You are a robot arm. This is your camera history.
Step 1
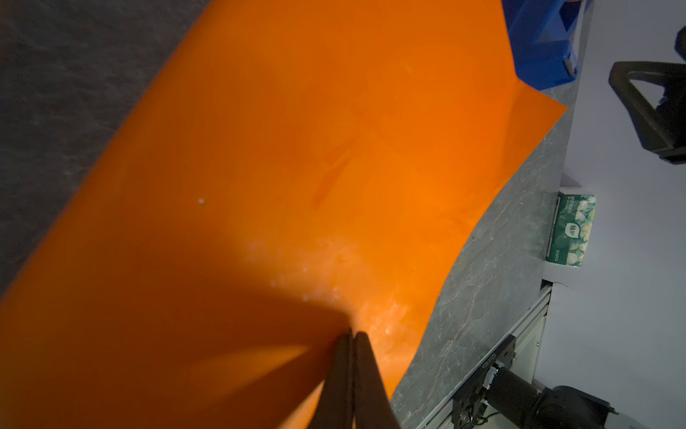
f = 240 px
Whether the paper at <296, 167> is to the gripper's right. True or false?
false
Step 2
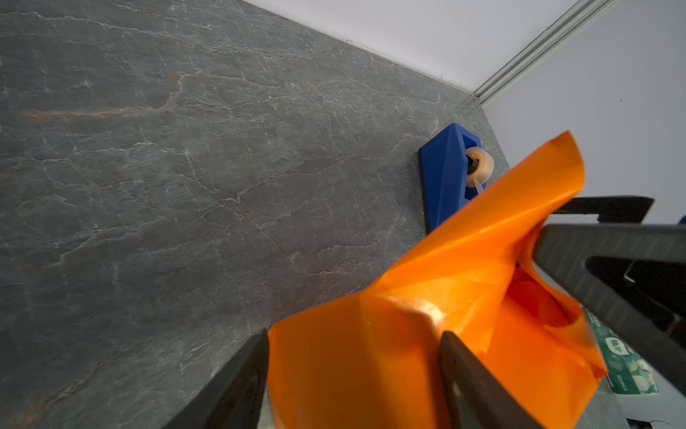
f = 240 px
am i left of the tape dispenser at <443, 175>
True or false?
true
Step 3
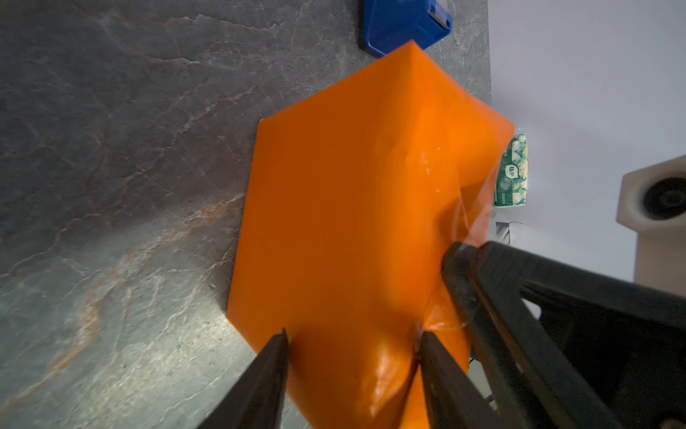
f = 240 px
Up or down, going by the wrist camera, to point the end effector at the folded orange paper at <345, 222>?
up
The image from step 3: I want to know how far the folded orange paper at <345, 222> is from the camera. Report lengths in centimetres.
9.1 cm
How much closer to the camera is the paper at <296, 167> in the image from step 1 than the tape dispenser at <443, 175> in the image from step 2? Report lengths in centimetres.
25.5 cm
